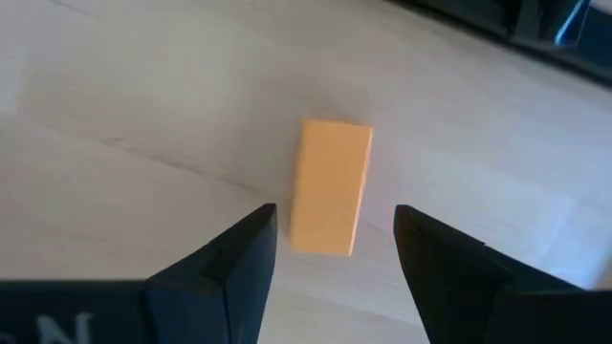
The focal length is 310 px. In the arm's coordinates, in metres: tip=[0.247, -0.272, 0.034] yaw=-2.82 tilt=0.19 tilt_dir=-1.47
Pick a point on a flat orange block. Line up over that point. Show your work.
Flat orange block: at (332, 186)
Going straight down, the gripper lands at: (325, 196)
Gap right in the picture ≈ 0.003 m
Gap up in the picture ≈ 0.004 m
Picture right, in the arm's axes = (cos(yaw), sin(yaw)) = (cos(-2.82), sin(-2.82)) = (-0.949, -0.316)
Picture up, in the arm's axes = (-sin(yaw), cos(yaw)) = (0.316, -0.949)
Move = gap right × picture right + gap up × picture up = 0.003 × (-0.949, -0.316) + 0.004 × (0.316, -0.949) = (-0.002, -0.005) m
New position = tip + move = (0.247, -0.272) + (-0.002, -0.005) = (0.245, -0.277) m
Length of the move = √((-0.002)² + (-0.005)²) = 0.005 m
Lined up to begin with (within 0.02 m)? 0.005 < 0.02, so yes
